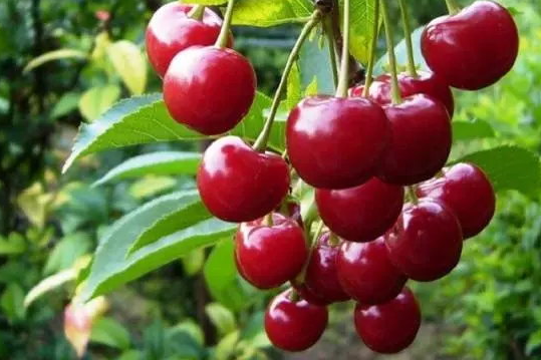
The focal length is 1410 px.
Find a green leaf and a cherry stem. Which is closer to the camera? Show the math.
Green leaf: pixel (157, 126), depth ≈ 34.0 cm
Cherry stem: pixel (346, 8), depth ≈ 29.0 cm
Comparison: 29.0 < 34.0
Answer: cherry stem
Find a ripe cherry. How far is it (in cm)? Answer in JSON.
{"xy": [336, 140], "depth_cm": 27.8}
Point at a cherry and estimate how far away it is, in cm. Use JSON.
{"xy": [472, 45], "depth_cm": 30.4}
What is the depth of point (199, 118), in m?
0.292
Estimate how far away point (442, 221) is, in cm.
30.9
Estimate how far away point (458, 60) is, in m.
0.304
